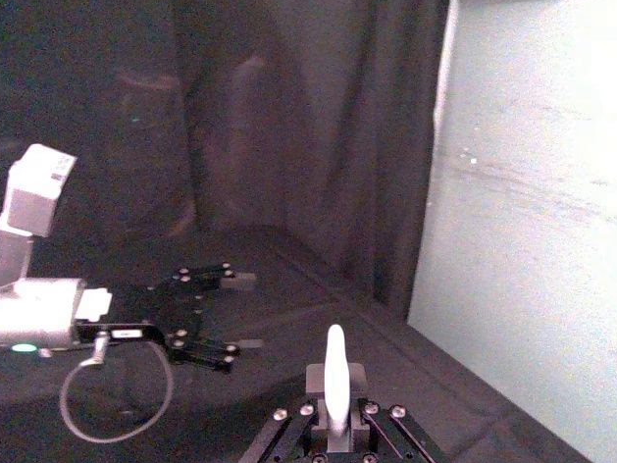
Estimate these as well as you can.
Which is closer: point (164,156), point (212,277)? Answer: Looks like point (212,277).
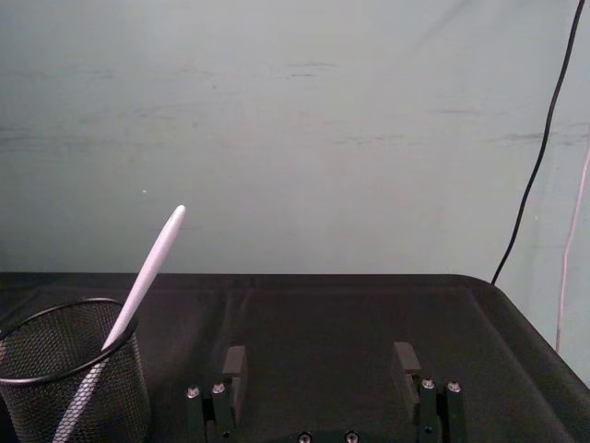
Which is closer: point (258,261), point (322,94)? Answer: Looks like point (322,94).
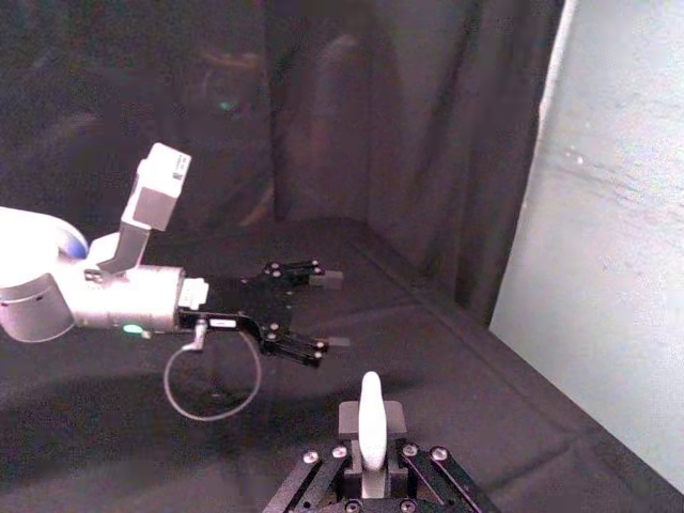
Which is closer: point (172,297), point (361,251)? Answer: Looks like point (172,297).
